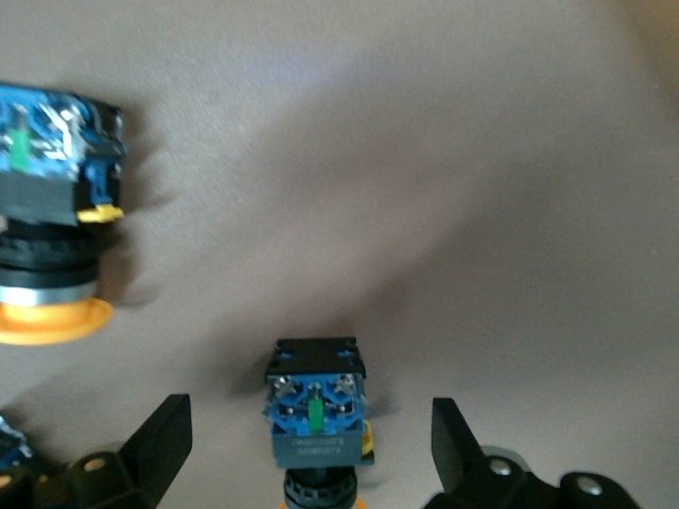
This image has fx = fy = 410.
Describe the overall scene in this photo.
Several electrical push-button style parts with blue, black and orange-yellow sections lie on a plain, pale greyish surface. Two black gripper fingers reach in from the bottom edge, one on each side of the part at the bottom centre. Soft shadows fall across the surface.
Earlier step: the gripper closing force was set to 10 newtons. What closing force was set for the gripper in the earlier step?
10 newtons
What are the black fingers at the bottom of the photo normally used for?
Gripping and picking up objects
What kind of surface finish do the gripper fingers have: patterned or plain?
They are plain black, with round metal fasteners showing.
